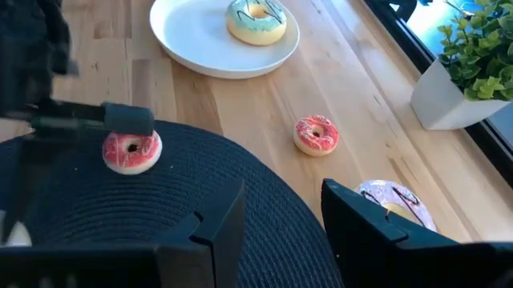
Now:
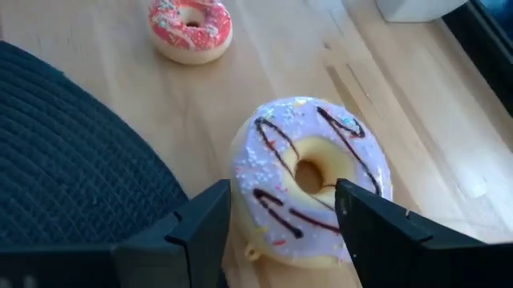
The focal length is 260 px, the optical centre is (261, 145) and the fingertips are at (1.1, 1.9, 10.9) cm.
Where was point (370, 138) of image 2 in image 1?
[422, 206]
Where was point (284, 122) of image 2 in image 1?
[376, 194]
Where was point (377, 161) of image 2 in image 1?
[428, 219]
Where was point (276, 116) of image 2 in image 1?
[371, 190]
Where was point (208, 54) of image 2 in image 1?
[326, 151]
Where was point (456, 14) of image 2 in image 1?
[474, 129]
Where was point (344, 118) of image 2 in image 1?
[407, 194]
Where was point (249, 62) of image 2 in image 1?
[344, 155]
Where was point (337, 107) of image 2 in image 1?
[402, 186]
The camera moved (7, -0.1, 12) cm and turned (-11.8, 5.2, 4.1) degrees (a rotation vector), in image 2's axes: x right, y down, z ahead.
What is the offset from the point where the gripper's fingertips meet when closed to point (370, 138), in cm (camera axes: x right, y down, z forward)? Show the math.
In image 1: (422, 206)
Lens distortion: small
With the camera's turn undone = (422, 206) rotated by (11.8, -5.2, -4.1) degrees = (390, 140)
Shift in x = 390 - 370 = 20 px
Pixels from centre = 390 - 261 = 129 px
Depth = (focal length * move right - pixels from centre * move ahead) / shift = (260 * 7 - 129 * 12) / 20 = (1820 - 1548) / 20 = 272 / 20 = 13.6 cm
Right of the camera = (x - centre x) * depth / focal length = (370 - 261) * 13.6 / 260 = 5.7 cm
Down from the camera = (y - centre y) * depth / focal length = (138 - 145) * 13.6 / 260 = -0.4 cm
Offset = (right, down, depth) - fingertips = (5.7, -0.4, 13.6) - (1.1, 1.9, 10.9) = (4.6, -2.3, 2.7) cm
Between the fingers? no
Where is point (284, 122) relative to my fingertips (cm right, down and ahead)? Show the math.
In image 1: (376, 194)
Lens distortion: small
With the camera's turn undone = (376, 194) rotated by (11.8, -5.2, -4.1) degrees = (349, 132)
Shift in x = 349 - 284 = 65 px
Pixels from centre = 349 - 261 = 88 px
Depth = (focal length * move right - pixels from centre * move ahead) / shift = (260 * 7 - 88 * 12) / 65 = (1820 - 1056) / 65 = 764 / 65 = 11.8 cm
Right of the camera = (x - centre x) * depth / focal length = (284 - 261) * 11.8 / 260 = 1.0 cm
Down from the camera = (y - centre y) * depth / focal length = (122 - 145) * 11.8 / 260 = -1.0 cm
Offset = (right, down, depth) - fingertips = (1.0, -1.0, 11.8) - (1.1, 1.9, 10.9) = (-0.1, -2.9, 0.9) cm
Between the fingers? no
